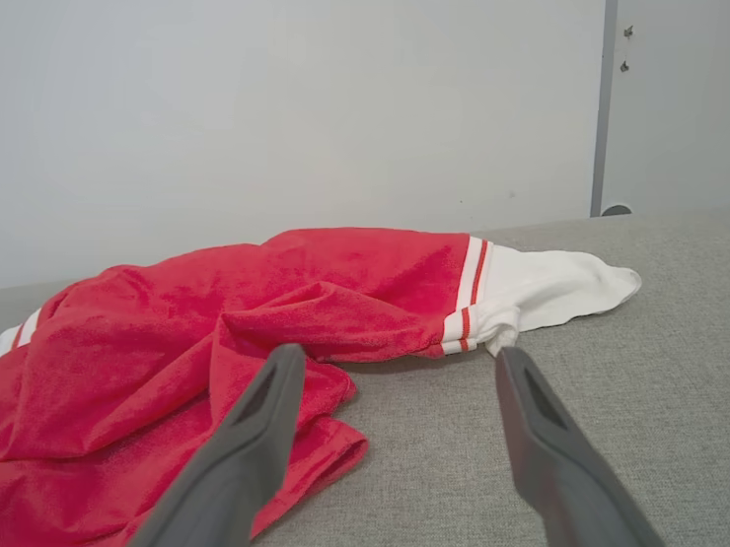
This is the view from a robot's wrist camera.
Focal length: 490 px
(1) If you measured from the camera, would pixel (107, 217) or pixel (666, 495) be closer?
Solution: pixel (666, 495)
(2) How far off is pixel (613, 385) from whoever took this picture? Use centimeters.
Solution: roughly 24.4cm
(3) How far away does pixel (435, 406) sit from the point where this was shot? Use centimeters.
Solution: roughly 25.2cm
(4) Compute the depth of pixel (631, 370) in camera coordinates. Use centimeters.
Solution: roughly 25.2cm
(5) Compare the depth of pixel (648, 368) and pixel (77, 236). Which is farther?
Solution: pixel (77, 236)
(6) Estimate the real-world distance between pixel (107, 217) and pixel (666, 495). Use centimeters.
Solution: roughly 72.6cm
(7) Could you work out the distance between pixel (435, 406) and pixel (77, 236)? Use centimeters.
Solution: roughly 65.9cm
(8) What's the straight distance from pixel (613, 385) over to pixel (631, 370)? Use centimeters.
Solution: roughly 1.8cm
